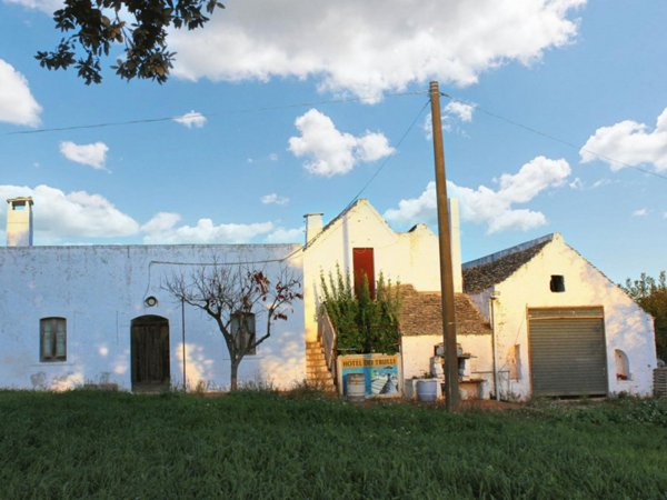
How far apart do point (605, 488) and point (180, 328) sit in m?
15.3

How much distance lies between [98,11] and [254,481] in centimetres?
506

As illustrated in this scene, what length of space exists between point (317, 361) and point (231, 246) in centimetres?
485

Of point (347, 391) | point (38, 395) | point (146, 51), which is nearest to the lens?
point (146, 51)

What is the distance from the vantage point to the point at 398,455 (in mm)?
7129

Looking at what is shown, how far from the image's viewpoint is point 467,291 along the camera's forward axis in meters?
21.2

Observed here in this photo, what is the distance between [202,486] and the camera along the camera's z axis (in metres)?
5.83

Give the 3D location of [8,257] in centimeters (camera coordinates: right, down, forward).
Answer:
(-1039, 23, 1877)

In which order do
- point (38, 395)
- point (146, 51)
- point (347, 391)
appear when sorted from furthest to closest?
point (347, 391), point (38, 395), point (146, 51)

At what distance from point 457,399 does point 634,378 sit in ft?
32.0

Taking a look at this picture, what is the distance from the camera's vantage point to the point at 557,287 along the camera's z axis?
19.9 m

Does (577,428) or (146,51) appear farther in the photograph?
(577,428)

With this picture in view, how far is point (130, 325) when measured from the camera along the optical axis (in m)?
19.0

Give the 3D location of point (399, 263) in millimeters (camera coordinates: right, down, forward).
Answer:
(2388, 502, 21203)

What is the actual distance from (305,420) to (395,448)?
3.02m

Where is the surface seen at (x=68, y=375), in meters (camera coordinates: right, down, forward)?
(-8.35, 3.94, 18.50)

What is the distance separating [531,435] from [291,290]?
11.7m

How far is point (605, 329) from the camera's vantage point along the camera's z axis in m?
19.5

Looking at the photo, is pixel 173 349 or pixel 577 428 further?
pixel 173 349

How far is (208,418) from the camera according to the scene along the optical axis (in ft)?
33.4

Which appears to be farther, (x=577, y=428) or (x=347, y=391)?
(x=347, y=391)

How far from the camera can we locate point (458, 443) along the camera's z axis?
821 centimetres

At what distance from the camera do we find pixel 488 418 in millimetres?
10828
